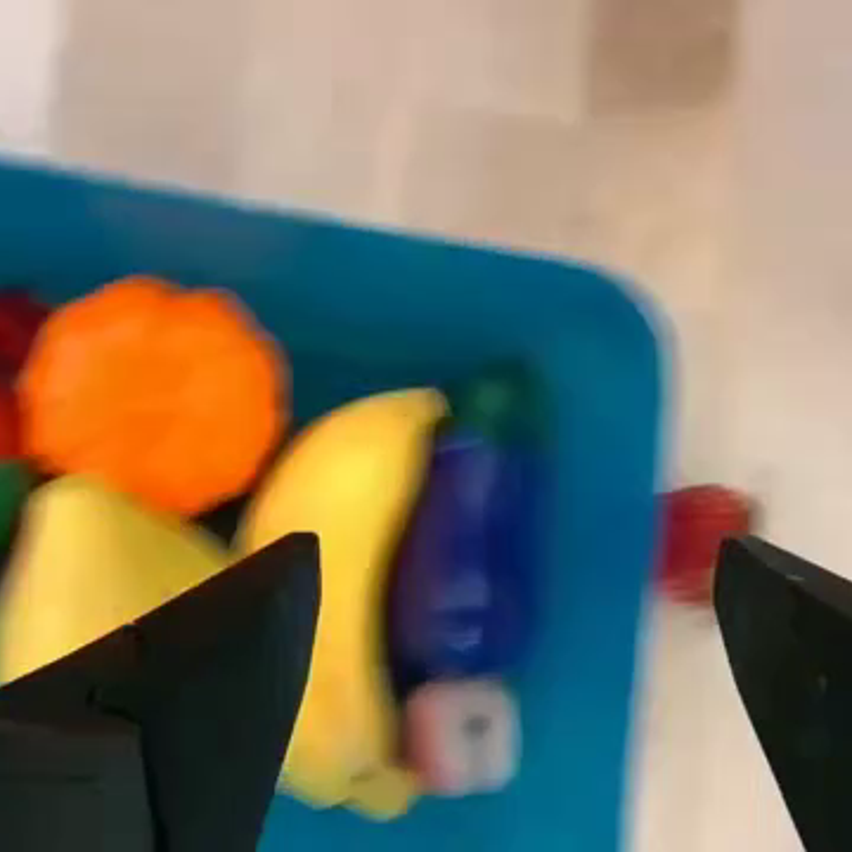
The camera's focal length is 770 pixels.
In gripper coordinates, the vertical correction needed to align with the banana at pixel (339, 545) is 2.1 centimeters down.
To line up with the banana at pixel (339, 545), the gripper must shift left.
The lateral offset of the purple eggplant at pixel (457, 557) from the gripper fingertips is 0.9 centimeters to the left.
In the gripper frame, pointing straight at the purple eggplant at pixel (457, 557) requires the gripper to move down.
